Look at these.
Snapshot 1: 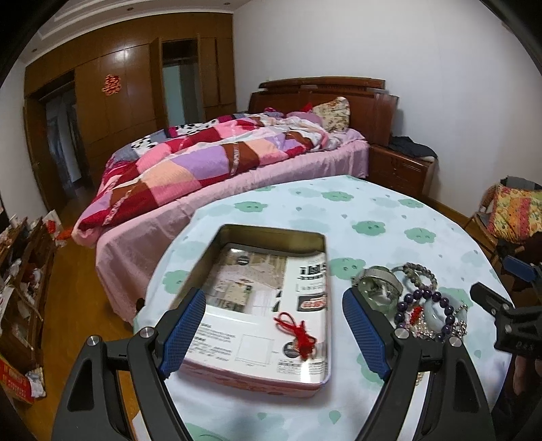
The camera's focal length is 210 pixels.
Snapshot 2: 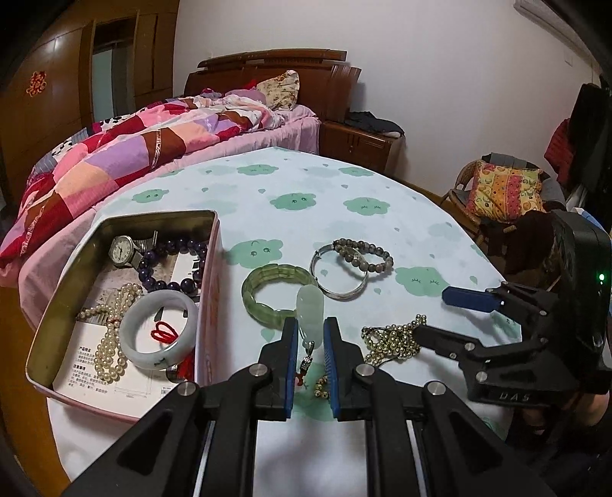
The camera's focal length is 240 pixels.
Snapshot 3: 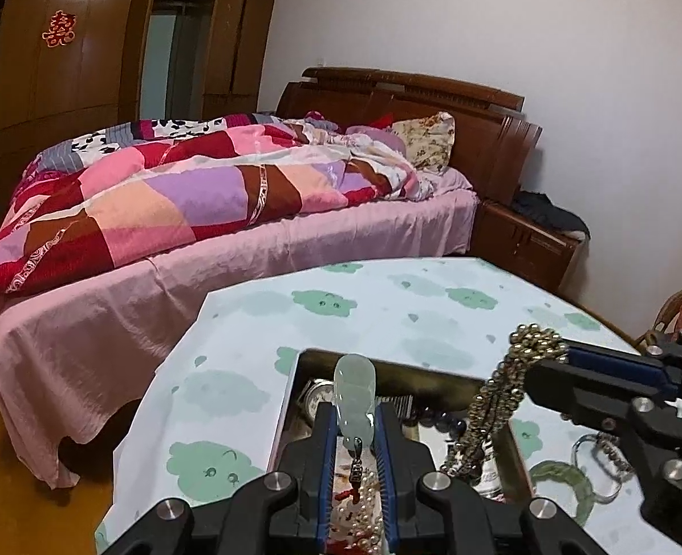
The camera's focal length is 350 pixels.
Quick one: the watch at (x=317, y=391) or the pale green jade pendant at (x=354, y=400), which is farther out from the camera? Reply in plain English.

Of the pale green jade pendant at (x=354, y=400) and the watch at (x=317, y=391), the camera is farther from the watch.

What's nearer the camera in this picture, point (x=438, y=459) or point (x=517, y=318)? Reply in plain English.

Measured from the camera, the closer of point (x=438, y=459) and point (x=517, y=318) is point (x=438, y=459).

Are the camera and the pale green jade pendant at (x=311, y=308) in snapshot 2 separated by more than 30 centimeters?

No

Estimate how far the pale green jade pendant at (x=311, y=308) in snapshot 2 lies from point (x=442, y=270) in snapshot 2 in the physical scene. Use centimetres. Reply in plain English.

A string stretched from point (x=442, y=270) in snapshot 2 to the pale green jade pendant at (x=311, y=308) in snapshot 2 would measure 20 centimeters.

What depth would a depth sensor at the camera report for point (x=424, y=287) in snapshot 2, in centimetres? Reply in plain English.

In camera coordinates, point (x=424, y=287) in snapshot 2 has a depth of 23 centimeters.

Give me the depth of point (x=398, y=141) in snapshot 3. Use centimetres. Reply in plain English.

Point (x=398, y=141) in snapshot 3 lies at roughly 170 centimeters from the camera.

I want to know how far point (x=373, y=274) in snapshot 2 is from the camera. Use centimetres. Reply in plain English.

From where the picture was taken, point (x=373, y=274) in snapshot 2 is about 24 centimeters away.

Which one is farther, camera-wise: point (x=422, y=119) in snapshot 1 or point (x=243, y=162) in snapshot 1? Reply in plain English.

Measured from the camera, the farther of point (x=422, y=119) in snapshot 1 and point (x=243, y=162) in snapshot 1 is point (x=422, y=119) in snapshot 1.

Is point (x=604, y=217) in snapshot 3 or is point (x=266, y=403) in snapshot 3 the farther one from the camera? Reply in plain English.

Of point (x=604, y=217) in snapshot 3 and point (x=266, y=403) in snapshot 3, the more distant from the viewpoint is point (x=604, y=217) in snapshot 3.

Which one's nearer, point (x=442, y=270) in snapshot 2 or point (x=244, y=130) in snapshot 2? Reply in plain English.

In the comparison between point (x=442, y=270) in snapshot 2 and point (x=244, y=130) in snapshot 2, the closer to the camera is point (x=442, y=270) in snapshot 2.

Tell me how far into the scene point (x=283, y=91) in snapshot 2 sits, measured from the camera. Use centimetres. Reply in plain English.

From the lens, point (x=283, y=91) in snapshot 2 is about 141 centimeters away.

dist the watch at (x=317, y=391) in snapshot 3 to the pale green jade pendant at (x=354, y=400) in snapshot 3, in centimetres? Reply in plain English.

Measured in 3D, the distance from the watch at (x=317, y=391) in snapshot 3 to the pale green jade pendant at (x=354, y=400) in snapshot 3 is 12 centimeters.

